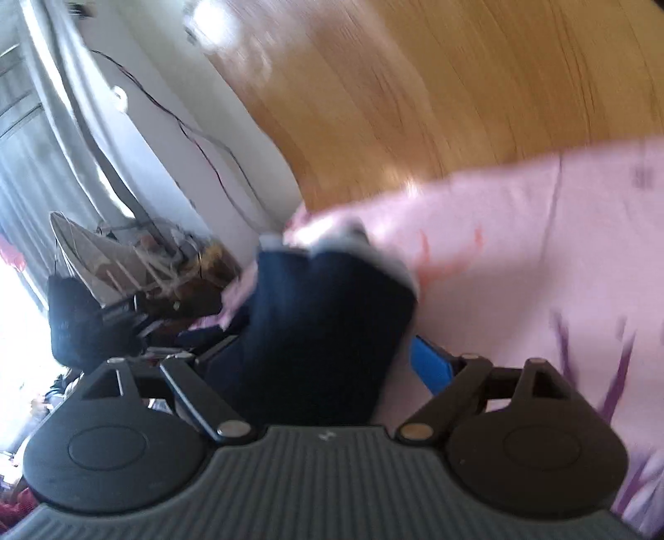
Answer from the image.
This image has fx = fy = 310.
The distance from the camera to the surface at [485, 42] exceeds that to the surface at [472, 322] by 4.8 centimeters.
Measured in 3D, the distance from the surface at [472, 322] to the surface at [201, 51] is 70.0 centimeters.
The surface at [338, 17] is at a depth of 33.1 centimeters.
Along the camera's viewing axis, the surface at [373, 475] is 4.6 centimeters out.
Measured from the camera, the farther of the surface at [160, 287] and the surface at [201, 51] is the surface at [160, 287].
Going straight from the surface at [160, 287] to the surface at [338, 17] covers 65.9 centimeters.
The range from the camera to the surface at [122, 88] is 53.6 centimeters.
